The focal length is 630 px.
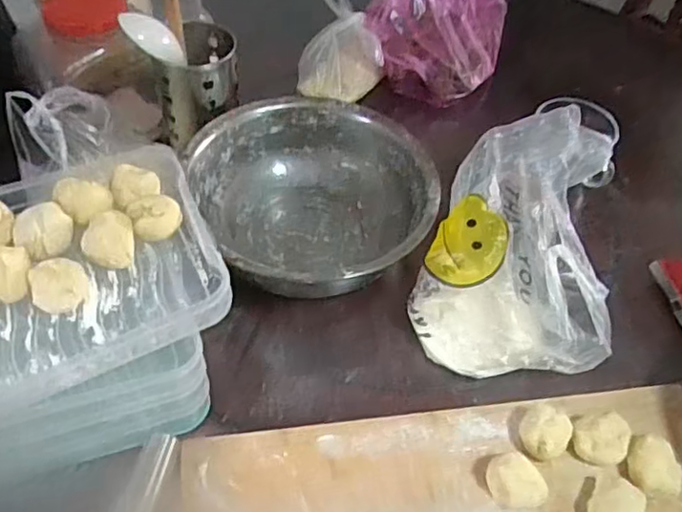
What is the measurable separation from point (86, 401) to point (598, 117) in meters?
0.68

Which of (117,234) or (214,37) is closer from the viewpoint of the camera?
(117,234)

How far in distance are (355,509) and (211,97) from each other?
0.49 metres

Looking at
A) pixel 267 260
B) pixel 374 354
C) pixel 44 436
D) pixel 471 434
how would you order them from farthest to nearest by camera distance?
pixel 267 260
pixel 374 354
pixel 471 434
pixel 44 436

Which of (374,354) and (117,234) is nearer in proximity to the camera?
(117,234)

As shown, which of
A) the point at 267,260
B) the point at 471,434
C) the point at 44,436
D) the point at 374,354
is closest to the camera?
the point at 44,436

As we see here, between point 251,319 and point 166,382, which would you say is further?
point 251,319

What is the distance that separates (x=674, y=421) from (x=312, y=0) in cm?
75.3

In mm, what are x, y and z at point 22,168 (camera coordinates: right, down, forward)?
(-337, -93, 665)

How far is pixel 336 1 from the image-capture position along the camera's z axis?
0.94 metres

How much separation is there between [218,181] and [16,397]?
0.34 metres

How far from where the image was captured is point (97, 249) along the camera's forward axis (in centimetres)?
56.5

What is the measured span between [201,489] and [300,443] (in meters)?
0.10

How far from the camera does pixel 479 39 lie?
99.6 cm

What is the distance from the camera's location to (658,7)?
1413mm

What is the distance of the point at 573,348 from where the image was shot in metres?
0.59

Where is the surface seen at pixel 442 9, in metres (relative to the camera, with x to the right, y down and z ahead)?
(0.150, -0.363, 0.923)

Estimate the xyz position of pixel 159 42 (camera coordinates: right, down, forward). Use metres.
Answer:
(-0.207, -0.243, 0.714)

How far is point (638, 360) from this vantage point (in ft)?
2.27

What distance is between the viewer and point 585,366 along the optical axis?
2.018 ft

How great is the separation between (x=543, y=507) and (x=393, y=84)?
652mm

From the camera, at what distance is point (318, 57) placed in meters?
0.92

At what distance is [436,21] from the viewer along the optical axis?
0.93 meters
